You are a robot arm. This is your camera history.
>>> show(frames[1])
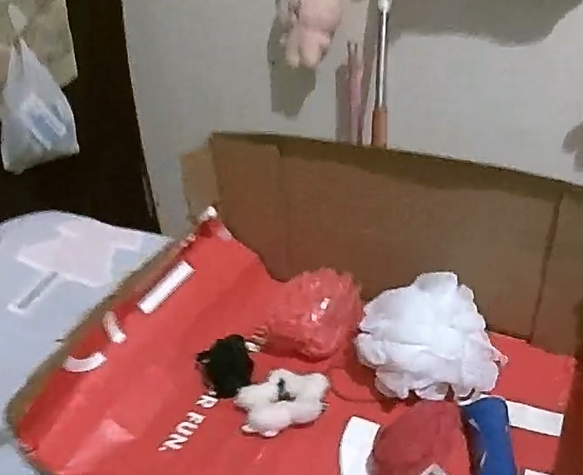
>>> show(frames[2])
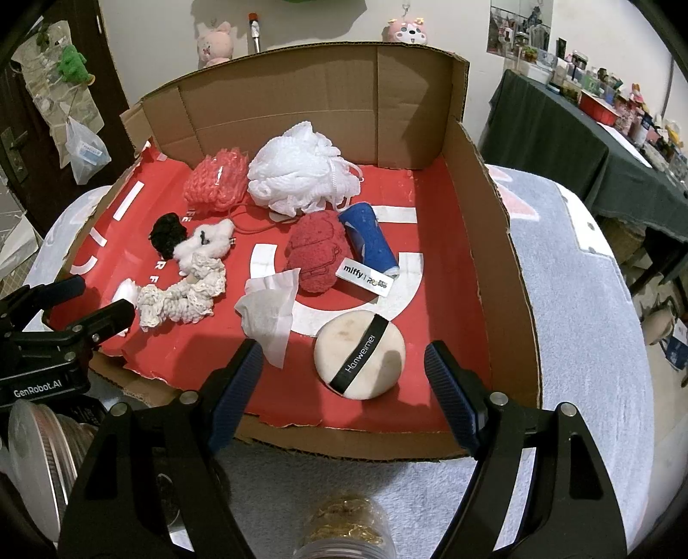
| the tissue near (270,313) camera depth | 15.5 cm. |
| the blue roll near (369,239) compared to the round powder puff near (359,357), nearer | The round powder puff. |
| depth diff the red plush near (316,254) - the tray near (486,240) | 2.6 cm. |
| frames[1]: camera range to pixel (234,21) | 138.9 cm. |
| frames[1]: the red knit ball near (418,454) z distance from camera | 27.4 cm. |
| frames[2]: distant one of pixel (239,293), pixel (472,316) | Pixel (239,293). |
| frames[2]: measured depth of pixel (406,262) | 20.1 cm. |
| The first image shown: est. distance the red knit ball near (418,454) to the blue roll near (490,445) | 5.2 cm. |
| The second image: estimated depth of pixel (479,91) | 81.3 cm. |
